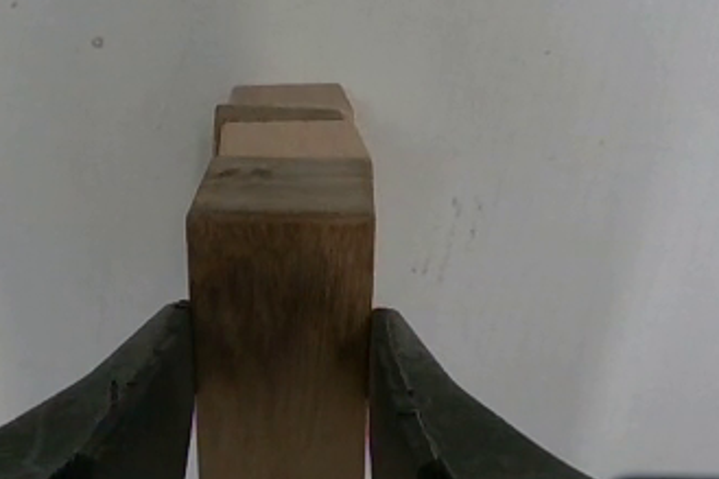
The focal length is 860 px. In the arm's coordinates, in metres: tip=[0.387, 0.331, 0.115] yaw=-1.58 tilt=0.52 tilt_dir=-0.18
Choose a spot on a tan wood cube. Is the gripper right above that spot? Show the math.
Tan wood cube: at (283, 342)
Spot straight below the gripper: (282, 325)
Offset right in the image ≈ -0.001 m
Offset up in the image ≈ 0.001 m
Image right, in the arm's axes = (cos(yaw), sin(yaw)) = (cos(-1.58), sin(-1.58)) = (-0.009, -1.000)
Image up, in the arm's axes = (-sin(yaw), cos(yaw)) = (1.000, -0.009)
Move = offset right * image right + offset up * image up = -0.001 * (-0.009, -1.000) + 0.001 * (1.000, -0.009) = (0.001, 0.001) m
Target = tip + move = (0.387, 0.331) + (0.001, 0.001) = (0.388, 0.332) m
Distance to move = sqrt(0.001^2 + 0.001^2) = 0.001 m
Lined up (within 0.02 m)? 0.001 < 0.02, so yes
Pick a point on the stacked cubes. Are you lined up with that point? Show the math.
Stacked cubes: at (291, 119)
Spot straight below the gripper: (282, 325)
Offset right in the image ≈ 0.005 m
Offset up in the image ≈ 0.022 m
Image right, in the arm's axes = (cos(yaw), sin(yaw)) = (cos(-1.58), sin(-1.58)) = (-0.009, -1.000)
Image up, in the arm's axes = (-sin(yaw), cos(yaw)) = (1.000, -0.009)
Move = offset right * image right + offset up * image up = 0.005 * (-0.009, -1.000) + 0.022 * (1.000, -0.009) = (0.022, -0.005) m
Target = tip + move = (0.387, 0.331) + (0.022, -0.005) = (0.409, 0.326) m
Distance to move = sqrt(0.022^2 + (-0.005)^2) = 0.023 m
Lined up (within 0.02 m)? 0.023 >= 0.02, so no
